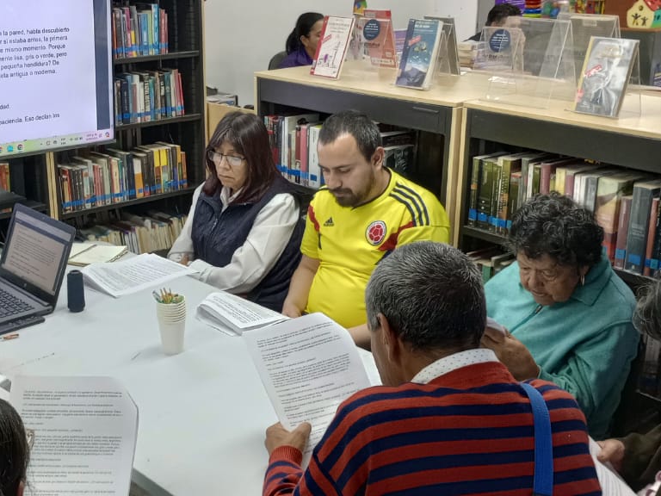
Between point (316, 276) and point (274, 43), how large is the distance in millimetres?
3598

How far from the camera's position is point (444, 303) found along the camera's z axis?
1.32 meters

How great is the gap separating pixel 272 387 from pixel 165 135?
3257 millimetres

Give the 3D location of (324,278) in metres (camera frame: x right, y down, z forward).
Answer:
(-0.02, 0.10, 2.87)

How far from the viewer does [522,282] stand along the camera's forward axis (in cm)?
221

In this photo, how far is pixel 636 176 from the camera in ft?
8.51

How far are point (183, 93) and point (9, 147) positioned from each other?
155 centimetres

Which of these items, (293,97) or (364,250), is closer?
(364,250)

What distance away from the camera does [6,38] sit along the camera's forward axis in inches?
120

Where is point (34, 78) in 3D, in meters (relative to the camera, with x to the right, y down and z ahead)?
(-1.15, -0.66, 3.15)

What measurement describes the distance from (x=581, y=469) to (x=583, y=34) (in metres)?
1.73

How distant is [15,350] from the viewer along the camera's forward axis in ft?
6.94

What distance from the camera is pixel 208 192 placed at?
3134 mm

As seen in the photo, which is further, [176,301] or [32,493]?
[176,301]

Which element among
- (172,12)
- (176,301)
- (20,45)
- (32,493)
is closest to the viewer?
(32,493)

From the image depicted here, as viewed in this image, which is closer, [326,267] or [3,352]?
[3,352]

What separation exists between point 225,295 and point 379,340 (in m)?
1.11

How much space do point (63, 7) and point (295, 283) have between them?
1423 millimetres

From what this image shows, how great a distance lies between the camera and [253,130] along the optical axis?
9.67 ft

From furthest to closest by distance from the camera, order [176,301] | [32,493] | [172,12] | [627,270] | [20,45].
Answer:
[172,12] > [20,45] > [627,270] > [176,301] > [32,493]

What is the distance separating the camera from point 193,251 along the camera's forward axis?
3226 mm

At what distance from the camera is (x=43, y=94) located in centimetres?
319

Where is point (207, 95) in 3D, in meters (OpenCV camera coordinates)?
(-0.80, -1.00, 5.40)
